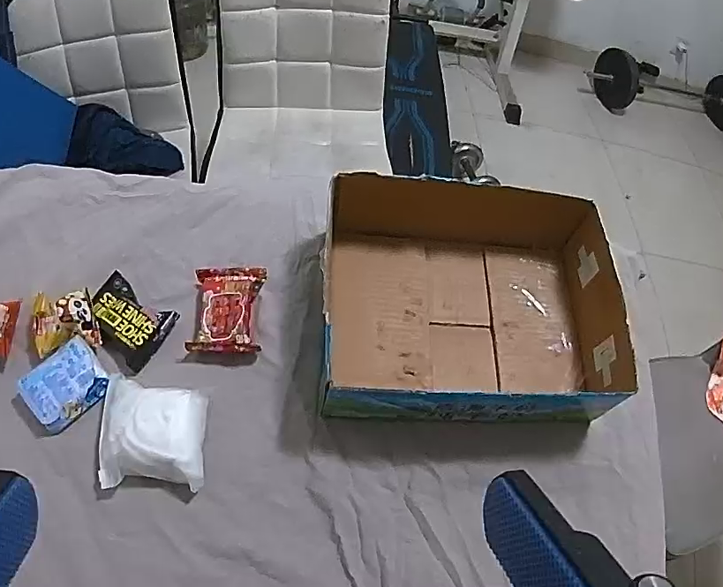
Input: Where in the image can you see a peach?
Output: This photo doesn't show any peach.
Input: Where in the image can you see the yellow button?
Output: I'd need a view that shows the yellow button, and this one doesn't.
Input: Where in the image can you see the white pouch?
Output: [153, 435]
Input: Between pixel [146, 48] and the light blue pack located at [62, 385], which is nearer the lens? Use a full sentence.
Output: Of the light blue pack located at [62, 385] and pixel [146, 48], the lower depth value goes to the light blue pack located at [62, 385].
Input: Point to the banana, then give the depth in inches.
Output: I don't see the banana anywhere in the frame.
